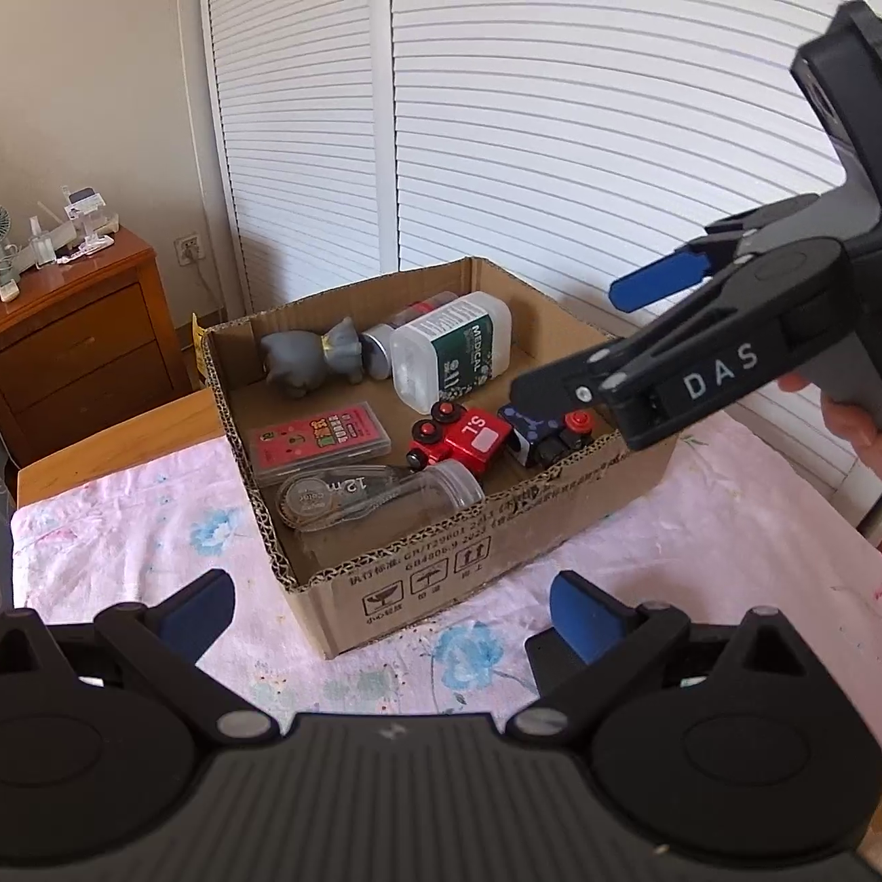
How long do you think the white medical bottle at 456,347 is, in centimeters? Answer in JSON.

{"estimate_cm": 9.5}

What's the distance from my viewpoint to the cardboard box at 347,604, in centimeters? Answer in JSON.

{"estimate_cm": 21.5}

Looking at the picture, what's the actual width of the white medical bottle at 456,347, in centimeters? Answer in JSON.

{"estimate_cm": 6.5}

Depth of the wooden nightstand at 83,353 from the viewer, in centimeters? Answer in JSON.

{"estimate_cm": 91.8}

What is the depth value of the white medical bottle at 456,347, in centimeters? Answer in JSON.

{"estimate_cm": 33.1}

